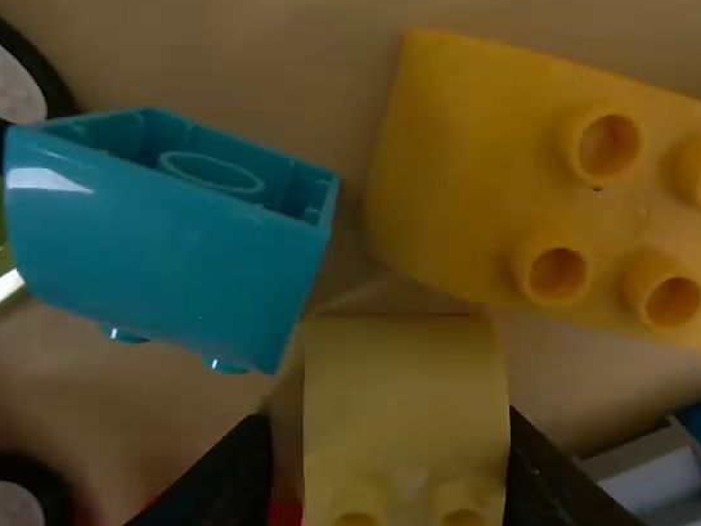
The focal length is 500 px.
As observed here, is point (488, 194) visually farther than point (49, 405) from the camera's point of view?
No

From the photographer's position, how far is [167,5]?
0.247 ft

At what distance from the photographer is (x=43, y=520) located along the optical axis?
0.324 ft

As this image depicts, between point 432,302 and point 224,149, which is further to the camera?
point 432,302

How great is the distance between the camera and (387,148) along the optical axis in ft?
0.24

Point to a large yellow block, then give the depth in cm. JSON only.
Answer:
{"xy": [450, 160], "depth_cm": 6.5}

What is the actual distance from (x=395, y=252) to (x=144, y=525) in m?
0.05

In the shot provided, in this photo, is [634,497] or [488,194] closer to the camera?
[488,194]

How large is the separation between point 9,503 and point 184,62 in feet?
0.28

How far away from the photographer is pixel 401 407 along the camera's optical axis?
0.245 feet

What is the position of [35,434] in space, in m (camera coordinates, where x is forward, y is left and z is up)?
(0.102, 0.062, -0.034)

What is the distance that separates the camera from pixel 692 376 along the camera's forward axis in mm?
94

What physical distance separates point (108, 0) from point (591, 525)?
0.10 meters

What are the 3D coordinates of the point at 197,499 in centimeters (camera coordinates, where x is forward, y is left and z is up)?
(6.3, 1.9, -2.9)

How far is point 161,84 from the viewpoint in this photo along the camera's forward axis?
7.9 centimetres

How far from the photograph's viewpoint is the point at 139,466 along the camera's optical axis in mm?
104

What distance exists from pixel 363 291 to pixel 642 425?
64 mm

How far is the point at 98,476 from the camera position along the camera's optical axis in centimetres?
10.5

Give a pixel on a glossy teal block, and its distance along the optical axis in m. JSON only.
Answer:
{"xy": [149, 244], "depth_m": 0.049}
